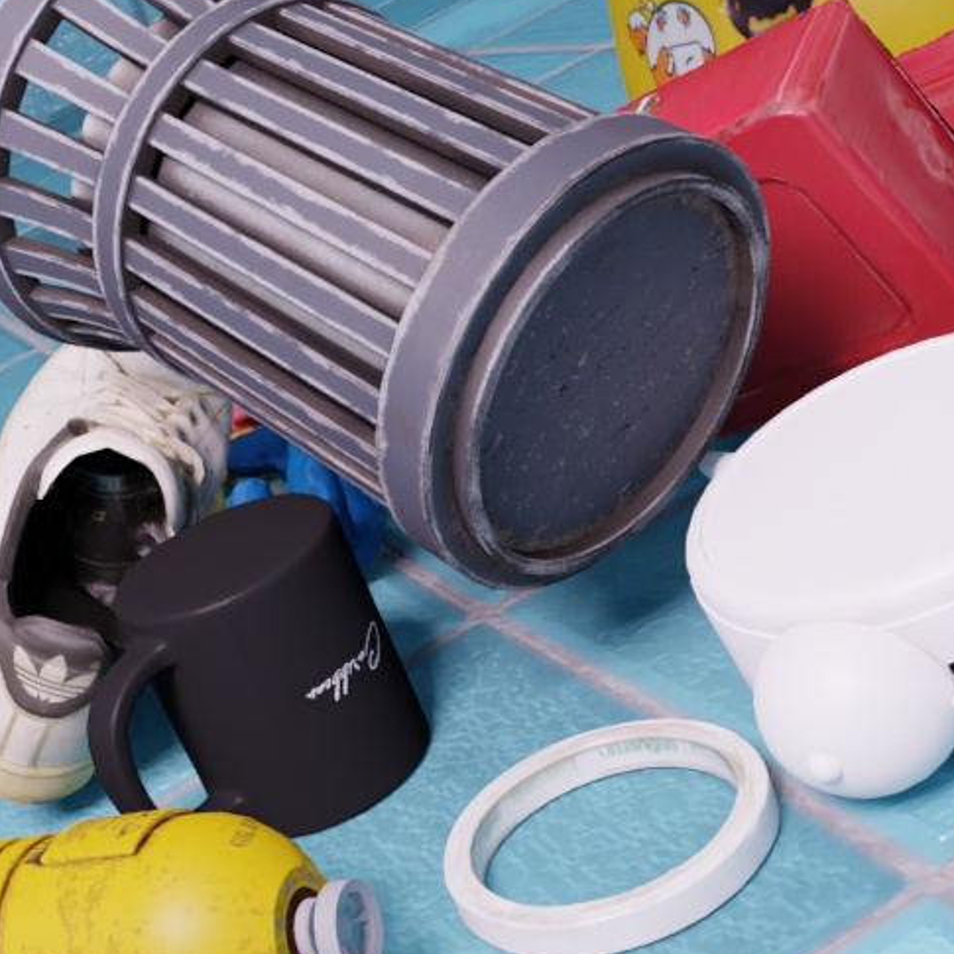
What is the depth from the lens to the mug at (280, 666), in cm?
58.8
